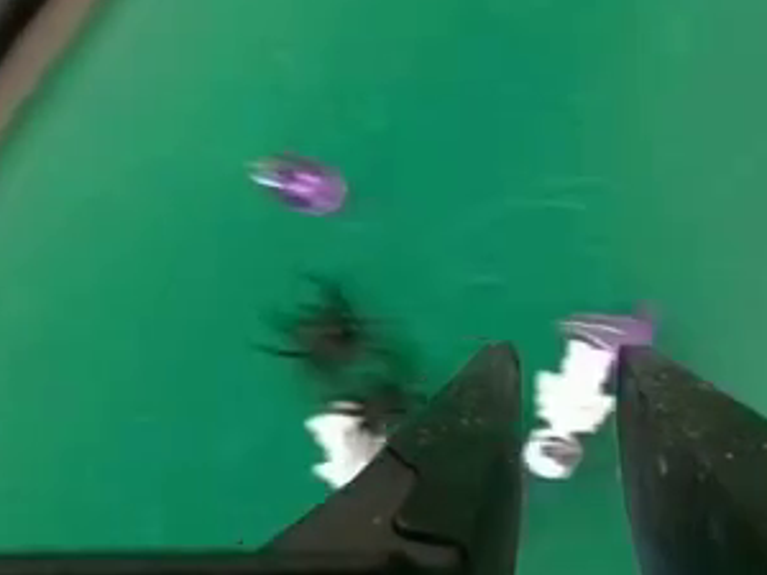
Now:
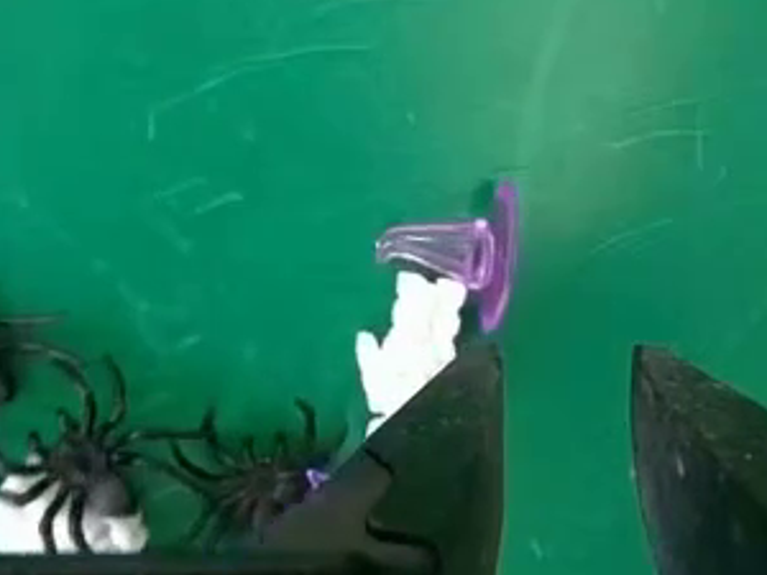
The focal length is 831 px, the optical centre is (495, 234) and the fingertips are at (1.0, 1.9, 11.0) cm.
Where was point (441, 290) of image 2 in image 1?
[597, 355]
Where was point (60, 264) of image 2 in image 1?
[392, 294]
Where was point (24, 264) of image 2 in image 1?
[376, 290]
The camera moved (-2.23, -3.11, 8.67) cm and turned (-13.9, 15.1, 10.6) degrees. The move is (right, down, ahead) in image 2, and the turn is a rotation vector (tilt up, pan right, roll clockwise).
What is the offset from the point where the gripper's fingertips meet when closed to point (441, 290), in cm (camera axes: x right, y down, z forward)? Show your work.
Same point in image 1: (597, 355)
Lens distortion: small
With the camera's turn undone = (597, 355) rotated by (13.9, -15.1, -10.6) degrees = (379, 152)
Shift in y = 152 - 290 = -138 px
Pixels from centre = 152 - 234 = -82 px
Depth = (focal length × move down - pixels from centre × move ahead) / shift = (831 × (-3.11) - (-82) × 8.67) / (-138) = (-2584.41 - (-710.94)) / (-138) = -1873.47 / (-138) = 13.6 cm
Right of the camera = (x - centre x) × depth / focal length = (441 - 495) × 13.6 / 831 = -0.9 cm
Down from the camera = (y - centre y) × depth / focal length = (290 - 234) × 13.6 / 831 = 0.9 cm
From the fingertips = (right, down, depth) - fingertips = (-0.9, 0.9, 13.6) - (1.0, 1.9, 11.0) = (-1.9, -1.0, 2.6) cm
Between the fingers? no
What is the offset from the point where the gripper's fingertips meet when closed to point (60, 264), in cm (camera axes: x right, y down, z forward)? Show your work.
Same point in image 1: (392, 294)
Lens distortion: small
With the camera's turn undone = (392, 294) rotated by (13.9, -15.1, -10.6) degrees = (149, 129)
Shift in y = 129 - 264 = -135 px
Pixels from centre = 129 - 234 = -105 px
Depth = (focal length × move down - pixels from centre × move ahead) / shift = (831 × (-3.11) - (-105) × 8.67) / (-135) = (-2584.41 - (-910.35)) / (-135) = -1674.06 / (-135) = 12.4 cm
Right of the camera = (x - centre x) × depth / focal length = (60 - 495) × 12.4 / 831 = -6.5 cm
Down from the camera = (y - centre y) × depth / focal length = (264 - 234) × 12.4 / 831 = 0.4 cm
From the fingertips = (right, down, depth) - fingertips = (-6.5, 0.4, 12.4) - (1.0, 1.9, 11.0) = (-7.5, -1.5, 1.4) cm
Between the fingers? no
